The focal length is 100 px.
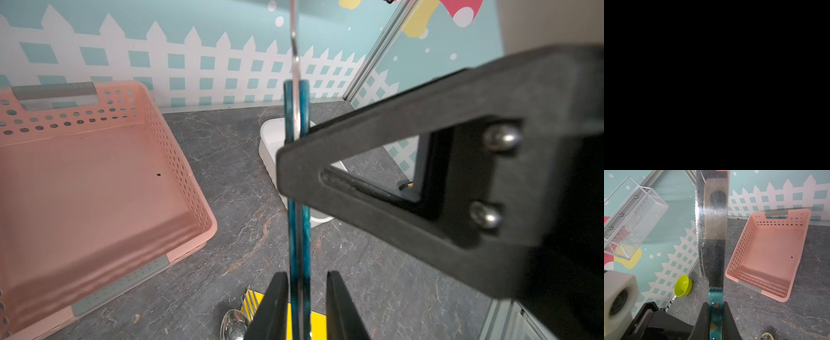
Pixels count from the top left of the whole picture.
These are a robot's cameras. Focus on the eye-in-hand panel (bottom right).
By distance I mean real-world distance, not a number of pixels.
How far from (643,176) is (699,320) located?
0.608 meters

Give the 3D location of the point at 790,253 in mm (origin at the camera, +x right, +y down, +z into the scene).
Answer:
(271, -7, 378)

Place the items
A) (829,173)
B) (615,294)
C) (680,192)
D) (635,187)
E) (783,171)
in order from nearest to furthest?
(615,294), (829,173), (783,171), (635,187), (680,192)

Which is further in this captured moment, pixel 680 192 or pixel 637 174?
pixel 680 192

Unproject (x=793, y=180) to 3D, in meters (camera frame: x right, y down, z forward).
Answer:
(0.256, -0.233, 0.336)

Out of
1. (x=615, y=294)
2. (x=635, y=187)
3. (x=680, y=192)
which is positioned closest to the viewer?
(x=615, y=294)

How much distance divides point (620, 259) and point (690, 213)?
1.376ft

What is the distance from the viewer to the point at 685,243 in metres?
0.659

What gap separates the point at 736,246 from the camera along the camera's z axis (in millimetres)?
425

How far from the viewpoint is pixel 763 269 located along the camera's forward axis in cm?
40.7

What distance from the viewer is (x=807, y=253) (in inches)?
13.74

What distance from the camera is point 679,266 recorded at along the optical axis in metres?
0.671

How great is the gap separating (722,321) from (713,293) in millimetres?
23

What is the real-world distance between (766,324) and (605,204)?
2.358ft

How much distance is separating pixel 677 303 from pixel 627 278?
58.4cm

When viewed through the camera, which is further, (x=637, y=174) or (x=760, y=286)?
(x=637, y=174)

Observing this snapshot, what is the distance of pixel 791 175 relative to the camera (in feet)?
1.067

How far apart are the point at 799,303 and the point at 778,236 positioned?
0.789 ft

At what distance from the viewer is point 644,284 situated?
0.560 metres

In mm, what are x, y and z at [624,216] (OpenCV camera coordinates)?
(-391, -153, 416)

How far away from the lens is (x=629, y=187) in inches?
16.47

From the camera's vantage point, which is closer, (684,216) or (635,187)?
(635,187)

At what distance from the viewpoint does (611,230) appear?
1.314ft
